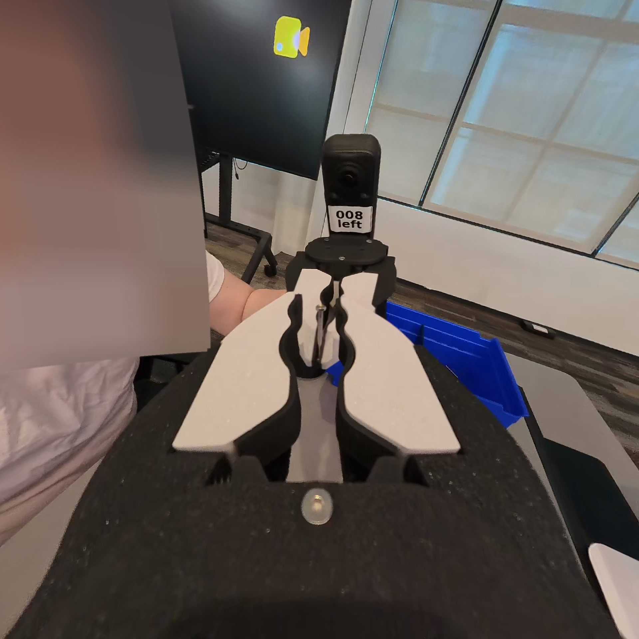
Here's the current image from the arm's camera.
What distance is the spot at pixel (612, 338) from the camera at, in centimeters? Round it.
Approx. 256 cm.

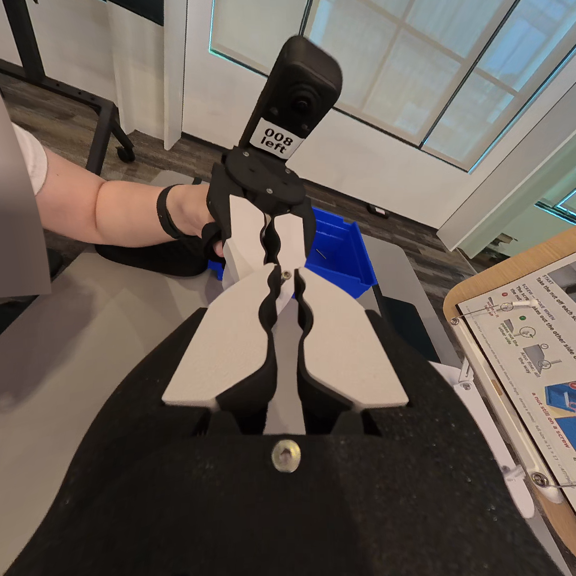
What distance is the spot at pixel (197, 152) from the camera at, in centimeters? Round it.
Approx. 243 cm.

